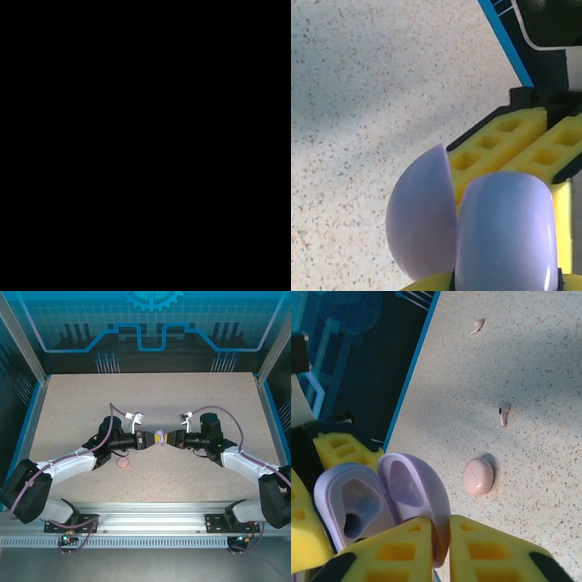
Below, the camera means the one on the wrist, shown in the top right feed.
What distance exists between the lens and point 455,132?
1.460 ft

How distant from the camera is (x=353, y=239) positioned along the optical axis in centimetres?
30.2

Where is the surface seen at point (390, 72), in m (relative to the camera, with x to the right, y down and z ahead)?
(-0.042, -0.069, 0.404)

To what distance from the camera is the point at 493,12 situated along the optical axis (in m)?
0.66

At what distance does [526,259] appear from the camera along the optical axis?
0.236 feet

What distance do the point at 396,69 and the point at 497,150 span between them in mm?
290

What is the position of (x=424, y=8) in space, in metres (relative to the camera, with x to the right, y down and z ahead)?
(-0.012, -0.161, 0.495)

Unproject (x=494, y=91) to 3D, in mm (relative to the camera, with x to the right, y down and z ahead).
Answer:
(79, -73, 550)

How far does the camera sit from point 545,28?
15.6 centimetres

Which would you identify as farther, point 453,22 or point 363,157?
point 453,22

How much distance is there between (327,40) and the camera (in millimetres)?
358

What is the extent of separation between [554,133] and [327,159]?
0.21 metres

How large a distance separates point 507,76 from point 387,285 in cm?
37.9

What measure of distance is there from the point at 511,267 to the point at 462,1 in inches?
21.79

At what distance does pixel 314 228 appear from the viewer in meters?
0.28

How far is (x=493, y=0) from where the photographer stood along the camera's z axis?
672 millimetres

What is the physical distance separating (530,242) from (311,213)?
236 mm

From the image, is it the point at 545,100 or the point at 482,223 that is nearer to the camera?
the point at 482,223

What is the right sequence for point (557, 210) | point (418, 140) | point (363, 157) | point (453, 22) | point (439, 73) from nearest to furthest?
point (557, 210)
point (363, 157)
point (418, 140)
point (439, 73)
point (453, 22)

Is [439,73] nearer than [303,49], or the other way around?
[303,49]

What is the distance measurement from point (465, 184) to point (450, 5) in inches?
18.14

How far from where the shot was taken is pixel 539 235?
0.246ft

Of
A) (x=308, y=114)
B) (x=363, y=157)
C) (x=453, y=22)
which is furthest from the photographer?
(x=453, y=22)
